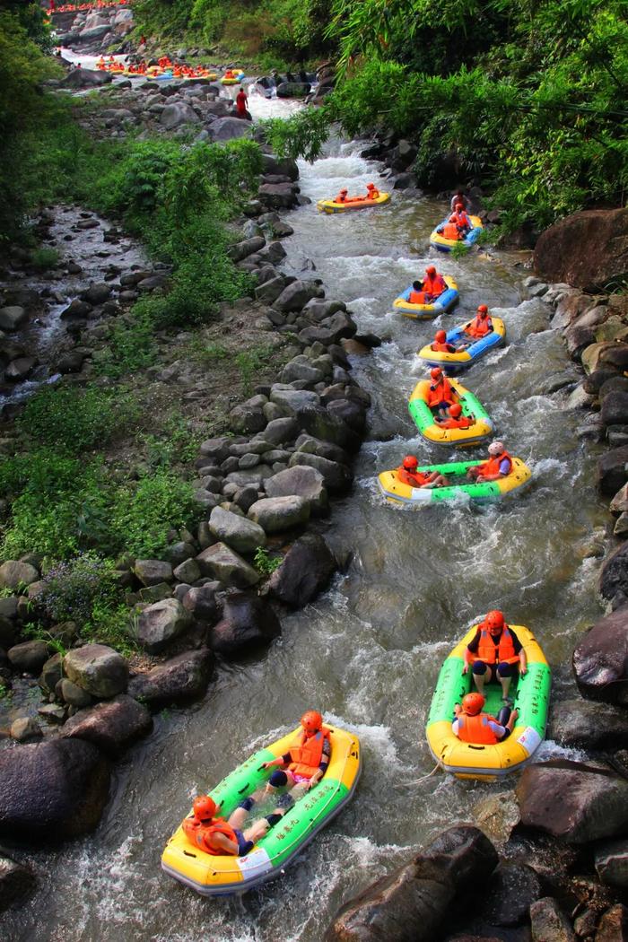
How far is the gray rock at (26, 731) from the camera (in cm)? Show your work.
Edges: (9, 732), (42, 733)
Real size: about 32.0 cm
Size in pixels = sqrt((42 - 9)^2 + (733 - 732)^2) = 33 px
Focal length: about 790 px
Distance = focal length * real size / size in pixels = 790 * 32.0 / 33 = 766.1 cm
